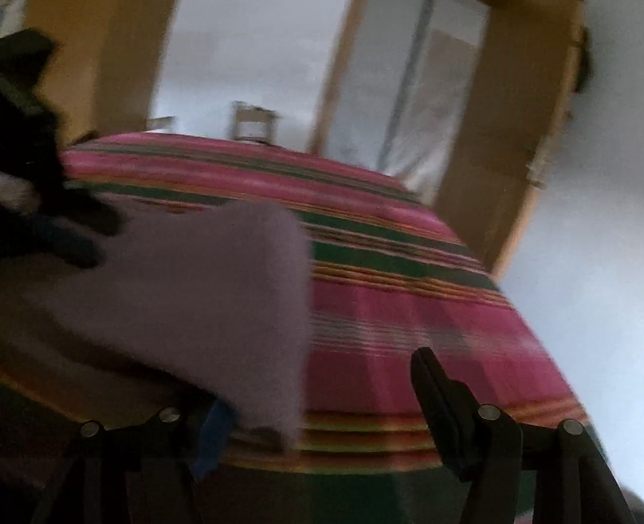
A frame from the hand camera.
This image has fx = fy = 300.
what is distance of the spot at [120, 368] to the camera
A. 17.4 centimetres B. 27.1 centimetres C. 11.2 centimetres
C.
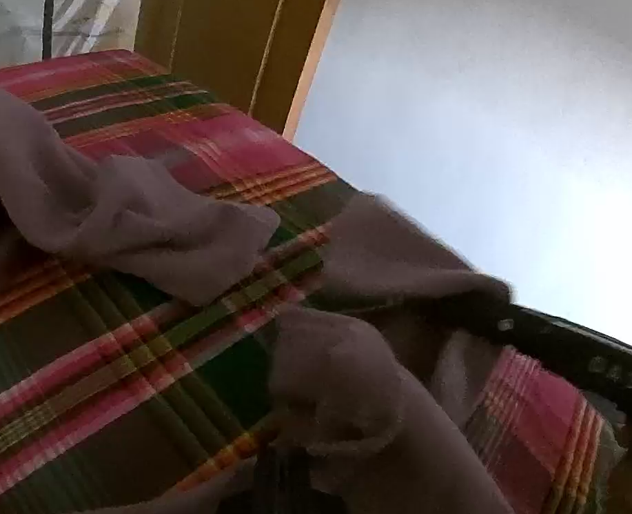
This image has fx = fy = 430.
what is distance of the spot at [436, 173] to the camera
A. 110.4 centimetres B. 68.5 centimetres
A.
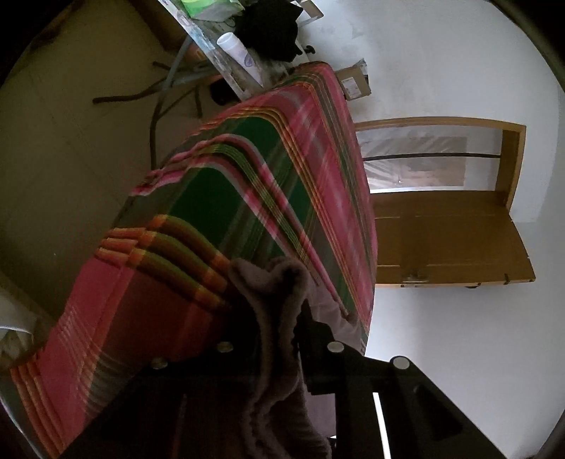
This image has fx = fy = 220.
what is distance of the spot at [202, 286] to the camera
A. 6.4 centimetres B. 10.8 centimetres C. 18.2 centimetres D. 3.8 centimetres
B.
